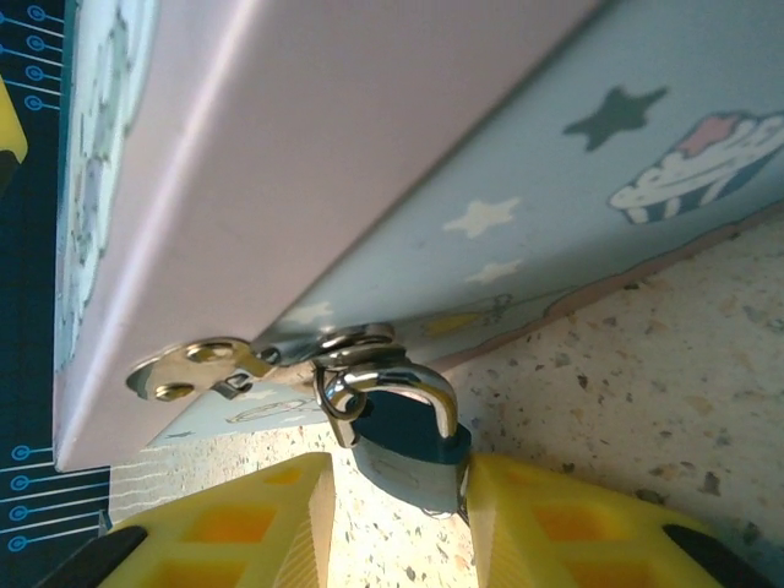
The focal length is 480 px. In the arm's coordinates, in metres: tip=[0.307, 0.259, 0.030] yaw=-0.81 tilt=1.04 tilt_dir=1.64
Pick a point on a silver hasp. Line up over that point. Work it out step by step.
Silver hasp: at (202, 358)
Spot straight below the gripper: (406, 475)
Offset right in the picture ~ 0.012 m (measured in the arm's xy plane; from this camera angle, the point appears left of the landing spot)
Offset up in the picture ~ 0.023 m
Picture right, in the arm's axes = (cos(yaw), sin(yaw)) = (cos(-0.81), sin(-0.81)) = (0.689, -0.724)
Picture up, in the arm's axes = (-sin(yaw), cos(yaw)) = (0.724, 0.689)
Move = offset right * picture right + offset up * picture up = 0.012 * (0.689, -0.724) + 0.023 * (0.724, 0.689) = (0.025, 0.007) m
Goal = tip + move = (0.307, 0.259) + (0.025, 0.007) = (0.332, 0.266) m
Length of the move = sqrt(0.025**2 + 0.007**2) = 0.026 m
Lined up before the move (within 0.02 m)? 0.026 >= 0.02, so no
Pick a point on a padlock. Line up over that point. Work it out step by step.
Padlock: at (407, 439)
Spot straight below the gripper: (406, 475)
Offset right in the picture ~ 0.001 m
Offset up in the picture ~ 0.007 m
Picture right, in the arm's axes = (cos(yaw), sin(yaw)) = (cos(-0.81), sin(-0.81)) = (0.689, -0.724)
Picture up, in the arm's axes = (-sin(yaw), cos(yaw)) = (0.724, 0.689)
Move = offset right * picture right + offset up * picture up = 0.001 * (0.689, -0.724) + 0.007 * (0.724, 0.689) = (0.006, 0.004) m
Goal = tip + move = (0.307, 0.259) + (0.006, 0.004) = (0.313, 0.263) m
Length of the move = sqrt(0.006**2 + 0.004**2) = 0.007 m
Lined up before the move (within 0.02 m)? 0.007 < 0.02, so yes
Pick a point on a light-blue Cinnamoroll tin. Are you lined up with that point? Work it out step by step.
Light-blue Cinnamoroll tin: at (320, 161)
Spot straight below the gripper: (406, 475)
Offset right in the picture ~ 0.046 m (measured in the arm's xy plane; from this camera angle, the point appears left of the landing spot)
Offset up in the picture ~ 0.037 m
Picture right, in the arm's axes = (cos(yaw), sin(yaw)) = (cos(-0.81), sin(-0.81)) = (0.689, -0.724)
Picture up, in the arm's axes = (-sin(yaw), cos(yaw)) = (0.724, 0.689)
Move = offset right * picture right + offset up * picture up = 0.046 * (0.689, -0.724) + 0.037 * (0.724, 0.689) = (0.058, -0.008) m
Goal = tip + move = (0.307, 0.259) + (0.058, -0.008) = (0.365, 0.251) m
Length of the move = sqrt(0.058**2 + (-0.008)**2) = 0.059 m
Lined up (within 0.02 m)? 0.059 >= 0.02, so no
